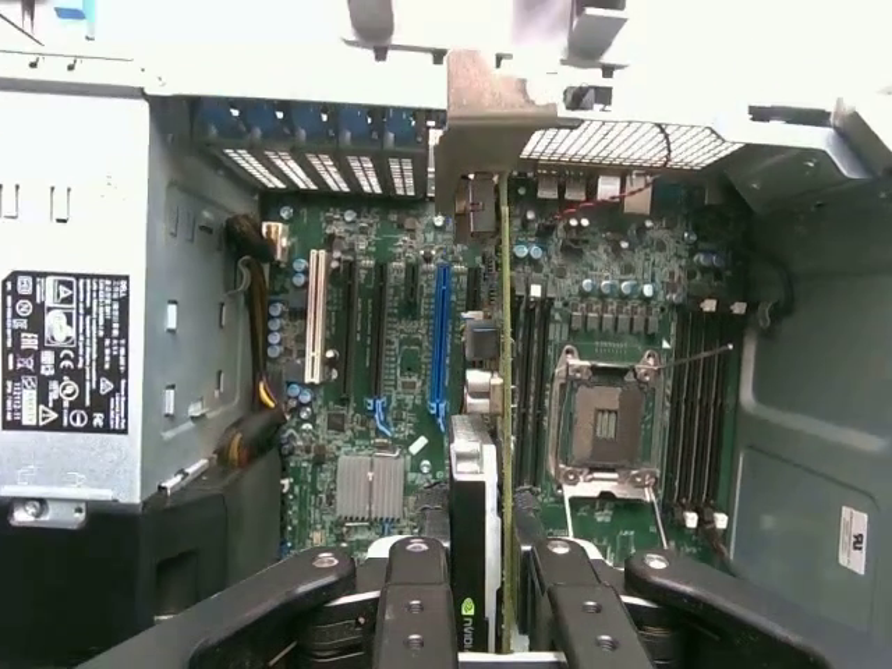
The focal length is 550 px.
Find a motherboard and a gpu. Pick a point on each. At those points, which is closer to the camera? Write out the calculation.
Motherboard: pixel (397, 349), depth ~ 36.8 cm
Gpu: pixel (474, 488), depth ~ 12.6 cm
Comparison: 12.6 < 36.8
Closer: gpu
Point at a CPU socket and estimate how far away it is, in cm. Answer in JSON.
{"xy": [606, 418], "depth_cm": 37.4}
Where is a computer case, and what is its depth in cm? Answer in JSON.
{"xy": [627, 144], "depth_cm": 29.2}
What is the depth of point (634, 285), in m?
0.37
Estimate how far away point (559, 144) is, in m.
0.30
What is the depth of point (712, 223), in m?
0.37
